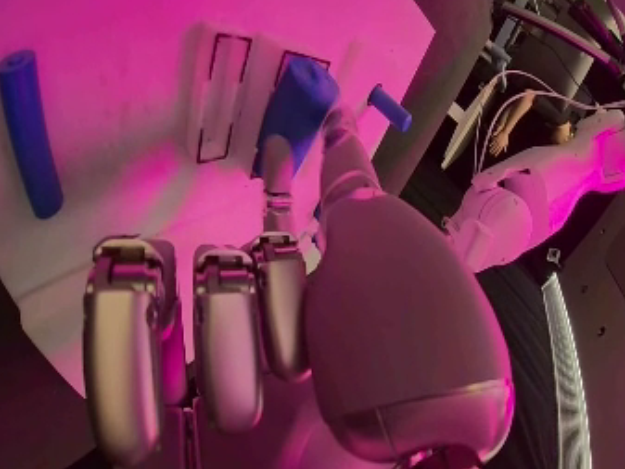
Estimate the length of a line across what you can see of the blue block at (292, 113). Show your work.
Actual size ≈ 2.9 cm
Edges: (269, 105), (322, 123)
Size in the image = sqrt((322 - 269)^2 + (123 - 105)^2) = 56 px
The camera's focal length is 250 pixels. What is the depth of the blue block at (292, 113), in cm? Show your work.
Distance from the camera = focal length * actual size / size in the image = 250 * 2.9 / 56 = 12.9 cm
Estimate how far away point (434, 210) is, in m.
1.719
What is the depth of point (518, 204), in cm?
26.3
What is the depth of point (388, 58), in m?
0.219
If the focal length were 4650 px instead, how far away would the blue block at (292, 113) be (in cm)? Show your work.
Distance from the camera = focal length * actual size / size in the image = 4650 * 2.9 / 56 = 240.8 cm
